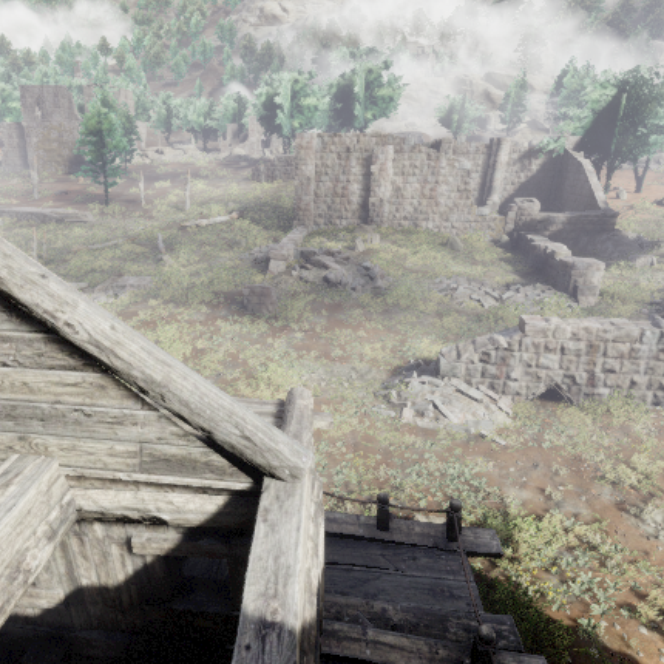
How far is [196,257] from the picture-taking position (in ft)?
98.4

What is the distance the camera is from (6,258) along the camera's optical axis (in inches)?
154

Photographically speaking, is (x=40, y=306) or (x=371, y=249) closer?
(x=40, y=306)

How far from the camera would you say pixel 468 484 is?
12.5 metres

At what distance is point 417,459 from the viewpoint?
43.9ft

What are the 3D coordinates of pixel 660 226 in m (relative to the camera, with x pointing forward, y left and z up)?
(38.21, -23.02, 7.59)

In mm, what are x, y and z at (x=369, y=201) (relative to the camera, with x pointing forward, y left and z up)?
(33236, -2336, 8704)

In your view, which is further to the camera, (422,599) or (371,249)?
(371,249)

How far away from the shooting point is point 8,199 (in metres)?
49.7

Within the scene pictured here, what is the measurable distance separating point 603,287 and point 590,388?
12.5m

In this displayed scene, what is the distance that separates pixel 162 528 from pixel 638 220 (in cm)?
4317

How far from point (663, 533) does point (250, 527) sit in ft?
33.1

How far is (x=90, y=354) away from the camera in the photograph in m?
4.15

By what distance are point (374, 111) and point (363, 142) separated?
31.7 meters

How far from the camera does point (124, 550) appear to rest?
208 inches

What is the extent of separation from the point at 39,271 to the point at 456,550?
7.42 m

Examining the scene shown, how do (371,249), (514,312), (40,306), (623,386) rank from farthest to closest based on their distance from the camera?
(371,249)
(514,312)
(623,386)
(40,306)

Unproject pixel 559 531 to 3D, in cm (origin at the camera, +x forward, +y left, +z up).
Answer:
(1101, -466, -415)

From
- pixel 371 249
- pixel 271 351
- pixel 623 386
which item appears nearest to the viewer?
pixel 623 386

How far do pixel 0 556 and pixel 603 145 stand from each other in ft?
153

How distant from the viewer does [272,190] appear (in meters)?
51.0

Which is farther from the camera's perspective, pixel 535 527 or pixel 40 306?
pixel 535 527

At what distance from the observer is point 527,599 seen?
9442 millimetres
